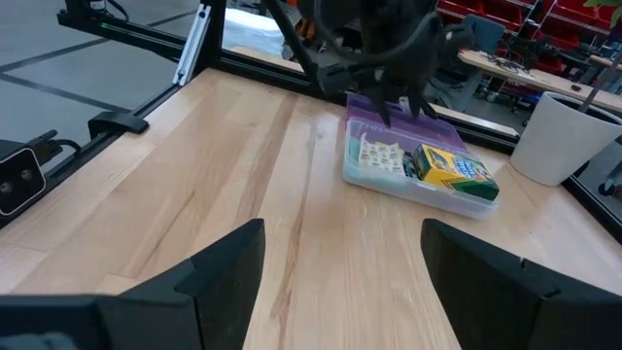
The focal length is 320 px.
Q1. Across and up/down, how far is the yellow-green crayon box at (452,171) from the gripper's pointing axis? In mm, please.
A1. To center the yellow-green crayon box at (452,171) on the tool axis, the gripper moves 171 millimetres to the right and 83 millimetres down.

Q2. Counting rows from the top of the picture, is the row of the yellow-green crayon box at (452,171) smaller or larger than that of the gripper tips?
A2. The row number is smaller for the yellow-green crayon box at (452,171).

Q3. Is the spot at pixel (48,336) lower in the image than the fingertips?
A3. Yes.

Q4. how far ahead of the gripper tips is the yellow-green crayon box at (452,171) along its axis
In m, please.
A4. 0.292 metres forward.

